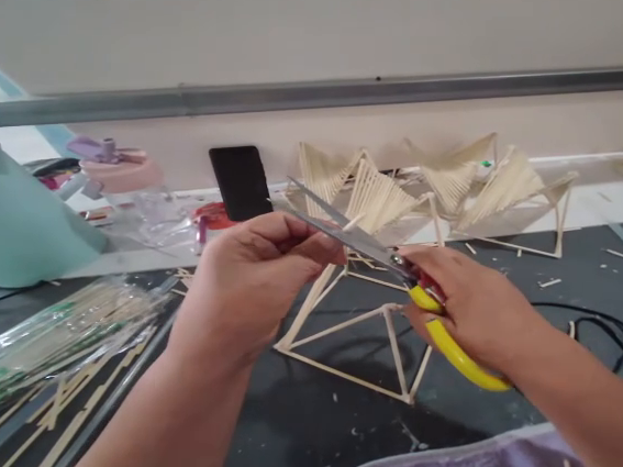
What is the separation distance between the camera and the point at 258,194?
2.035 feet

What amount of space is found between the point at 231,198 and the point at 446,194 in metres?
0.367

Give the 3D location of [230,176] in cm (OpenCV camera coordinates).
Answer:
(-12.9, -12.8, 61.1)

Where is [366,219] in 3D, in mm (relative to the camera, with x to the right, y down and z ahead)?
(81, -28, 490)

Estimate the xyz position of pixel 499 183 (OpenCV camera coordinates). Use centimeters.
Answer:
(28.2, -9.9, 47.6)

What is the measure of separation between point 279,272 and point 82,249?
1.616 ft

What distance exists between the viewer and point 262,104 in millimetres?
520

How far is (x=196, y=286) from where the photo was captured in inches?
8.14

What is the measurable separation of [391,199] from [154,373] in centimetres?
37.9

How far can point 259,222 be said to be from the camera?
21.7 centimetres

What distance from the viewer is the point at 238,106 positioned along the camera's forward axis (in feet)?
1.635

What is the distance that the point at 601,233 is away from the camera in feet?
1.585

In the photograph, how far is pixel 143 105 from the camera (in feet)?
1.542

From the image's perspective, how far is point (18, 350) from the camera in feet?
1.428

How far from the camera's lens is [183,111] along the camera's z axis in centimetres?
46.5

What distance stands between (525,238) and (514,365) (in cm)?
38.2
